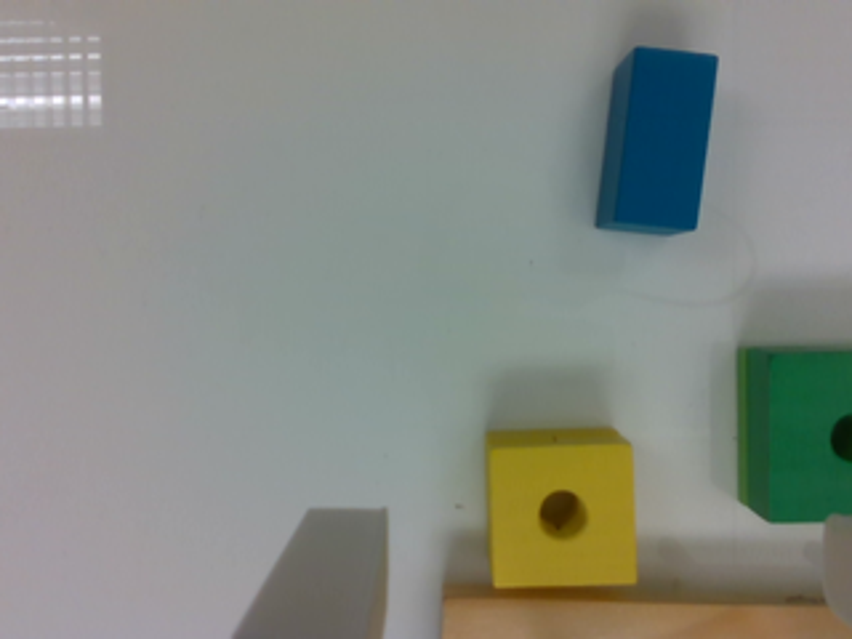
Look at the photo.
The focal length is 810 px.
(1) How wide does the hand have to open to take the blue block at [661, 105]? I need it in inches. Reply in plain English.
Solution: Just about 1.3 inches.
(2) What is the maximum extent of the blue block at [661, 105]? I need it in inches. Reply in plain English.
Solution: Maybe 2.5 inches.
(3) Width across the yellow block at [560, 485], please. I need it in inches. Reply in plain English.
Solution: 1.9 inches
